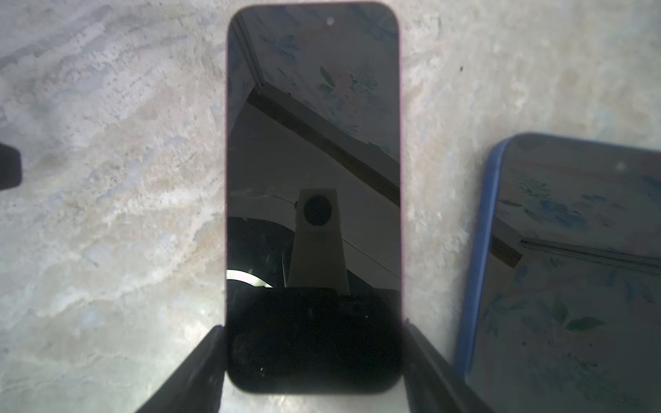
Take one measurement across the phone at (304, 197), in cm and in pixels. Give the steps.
Actual span ≈ 7.2 cm
Edge pixels: (227, 198), (399, 197)
Span in pixels = √((399 - 227)² + (198 - 197)²) = 172 px
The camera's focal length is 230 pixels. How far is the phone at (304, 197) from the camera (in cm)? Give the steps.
Depth = focal length · actual span / span in pixels = 230 · 7.2 / 172 = 9.6 cm
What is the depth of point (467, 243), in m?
0.098
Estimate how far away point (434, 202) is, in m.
0.099
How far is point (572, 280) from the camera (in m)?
0.086
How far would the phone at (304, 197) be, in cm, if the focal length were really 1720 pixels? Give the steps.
Depth = focal length · actual span / span in pixels = 1720 · 7.2 / 172 = 72.0 cm
